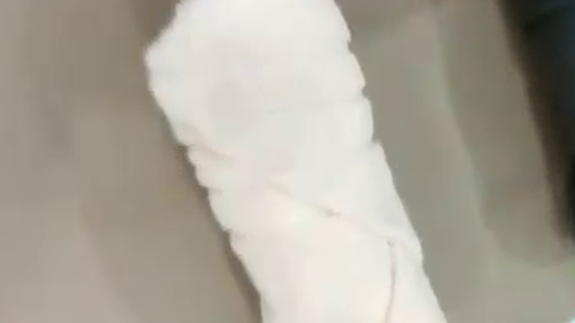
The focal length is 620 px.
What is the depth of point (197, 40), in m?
0.207
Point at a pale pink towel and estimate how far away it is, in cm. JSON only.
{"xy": [309, 200], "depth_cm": 22.1}
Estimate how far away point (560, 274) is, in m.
0.376
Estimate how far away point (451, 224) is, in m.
0.334
